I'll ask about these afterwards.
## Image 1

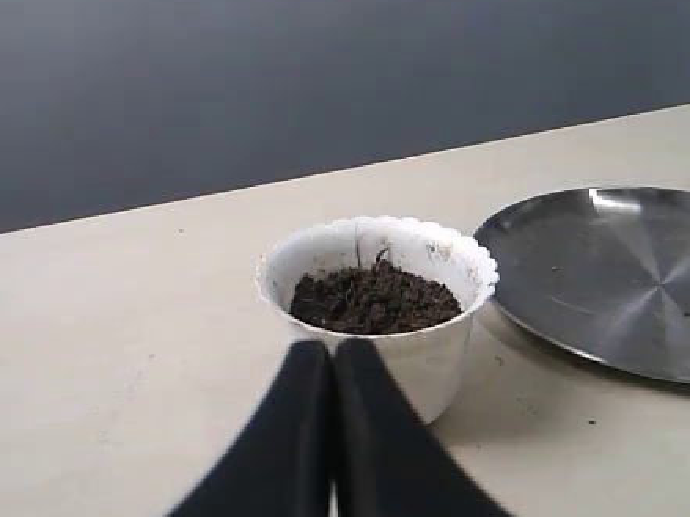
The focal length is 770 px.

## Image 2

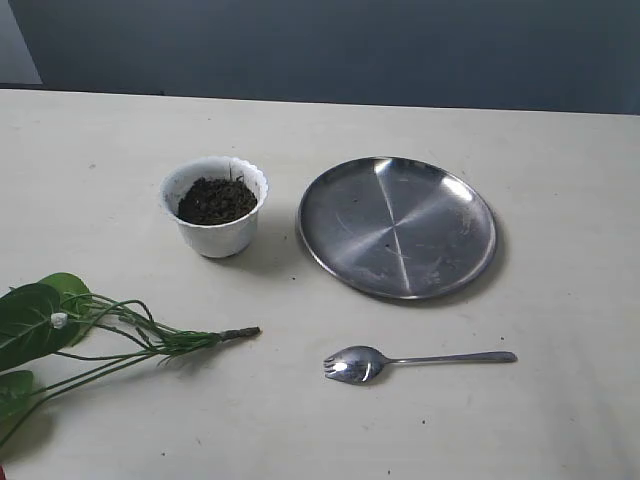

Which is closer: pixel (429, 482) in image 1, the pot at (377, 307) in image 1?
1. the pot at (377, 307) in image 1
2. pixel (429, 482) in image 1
2.
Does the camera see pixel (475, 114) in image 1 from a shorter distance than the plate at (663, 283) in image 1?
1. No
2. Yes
1.
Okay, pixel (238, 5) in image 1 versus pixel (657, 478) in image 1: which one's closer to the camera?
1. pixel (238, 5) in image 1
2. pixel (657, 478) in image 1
2.
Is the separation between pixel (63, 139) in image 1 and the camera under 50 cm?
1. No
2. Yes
1.
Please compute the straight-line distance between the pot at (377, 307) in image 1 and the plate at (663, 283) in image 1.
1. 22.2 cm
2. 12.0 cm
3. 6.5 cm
1.
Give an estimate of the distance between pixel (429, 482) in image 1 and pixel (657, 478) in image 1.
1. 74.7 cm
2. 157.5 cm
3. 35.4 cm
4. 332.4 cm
3.
